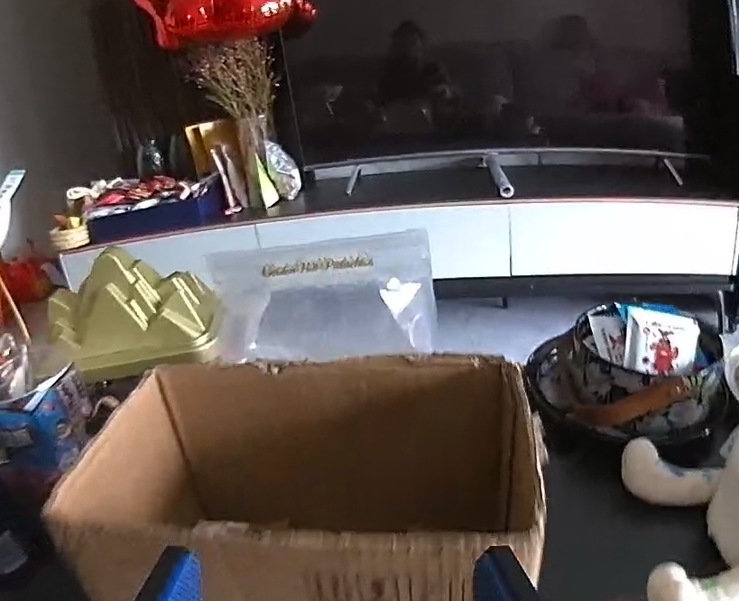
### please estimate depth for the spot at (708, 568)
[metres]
0.309 m

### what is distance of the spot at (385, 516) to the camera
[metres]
0.368 m

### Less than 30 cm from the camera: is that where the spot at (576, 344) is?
no

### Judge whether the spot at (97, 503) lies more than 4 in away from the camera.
yes

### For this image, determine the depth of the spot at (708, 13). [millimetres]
1243 mm

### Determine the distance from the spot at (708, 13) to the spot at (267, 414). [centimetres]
167.4 cm

